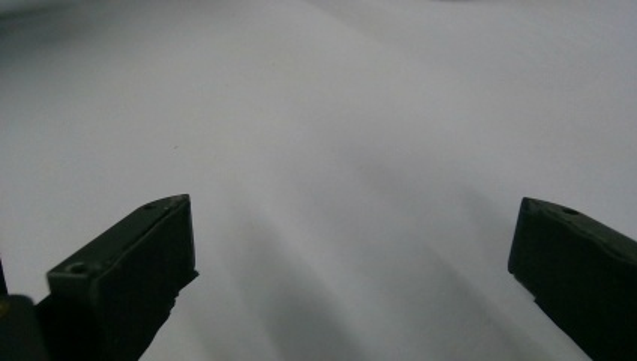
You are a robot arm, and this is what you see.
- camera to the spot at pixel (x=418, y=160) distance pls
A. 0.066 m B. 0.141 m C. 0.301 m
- B
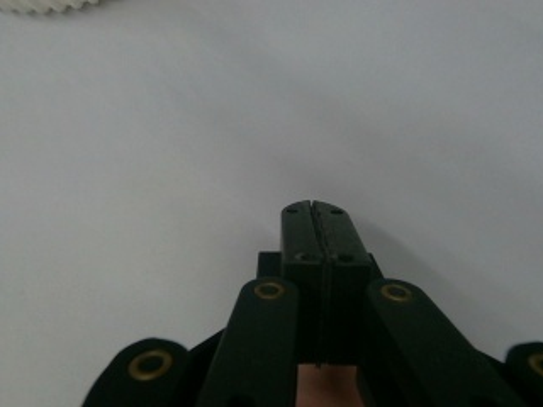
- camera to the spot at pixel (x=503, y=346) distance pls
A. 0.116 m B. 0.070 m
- A
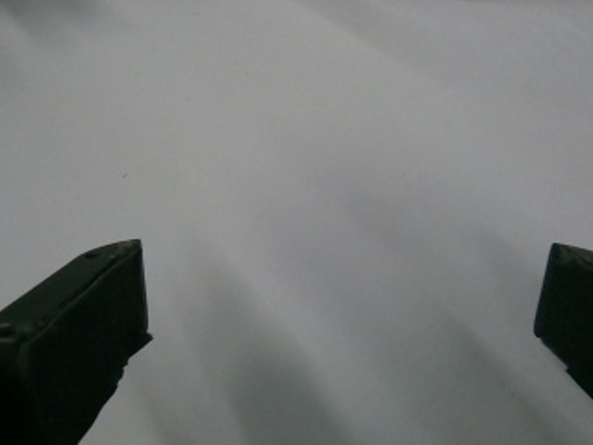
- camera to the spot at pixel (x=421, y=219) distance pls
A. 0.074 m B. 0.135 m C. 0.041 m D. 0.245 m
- B
